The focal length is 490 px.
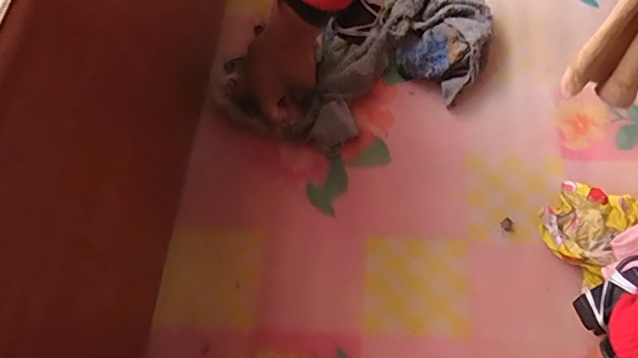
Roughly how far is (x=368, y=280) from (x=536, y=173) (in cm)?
23.1

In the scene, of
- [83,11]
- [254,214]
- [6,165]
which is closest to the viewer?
[6,165]

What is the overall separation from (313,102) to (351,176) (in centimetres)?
10.4

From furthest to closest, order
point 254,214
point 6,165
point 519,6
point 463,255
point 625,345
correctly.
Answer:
point 519,6 > point 254,214 > point 463,255 > point 625,345 > point 6,165

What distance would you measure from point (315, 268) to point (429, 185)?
0.528 ft

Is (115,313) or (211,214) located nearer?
(115,313)

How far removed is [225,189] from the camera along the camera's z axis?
0.577m

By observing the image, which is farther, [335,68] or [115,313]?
[335,68]

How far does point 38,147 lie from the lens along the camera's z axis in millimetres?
344

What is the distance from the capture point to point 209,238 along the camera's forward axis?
548 millimetres

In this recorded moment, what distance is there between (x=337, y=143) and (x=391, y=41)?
0.525ft

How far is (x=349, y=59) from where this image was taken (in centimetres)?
61.0

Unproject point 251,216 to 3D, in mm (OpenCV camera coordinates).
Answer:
(-75, 42, 563)

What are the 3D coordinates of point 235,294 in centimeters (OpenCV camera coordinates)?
(-8.4, 12.0, 51.6)

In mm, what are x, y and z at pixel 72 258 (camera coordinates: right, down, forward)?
(-188, 62, 402)

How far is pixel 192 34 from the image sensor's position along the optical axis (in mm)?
622

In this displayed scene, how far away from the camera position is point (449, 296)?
49.1 cm

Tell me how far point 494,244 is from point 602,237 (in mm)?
110

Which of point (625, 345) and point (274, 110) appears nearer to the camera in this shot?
point (625, 345)

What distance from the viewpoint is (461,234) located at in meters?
0.526

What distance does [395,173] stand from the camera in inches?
22.53

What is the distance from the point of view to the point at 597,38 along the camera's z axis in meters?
0.227

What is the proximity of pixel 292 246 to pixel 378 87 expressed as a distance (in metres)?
0.233
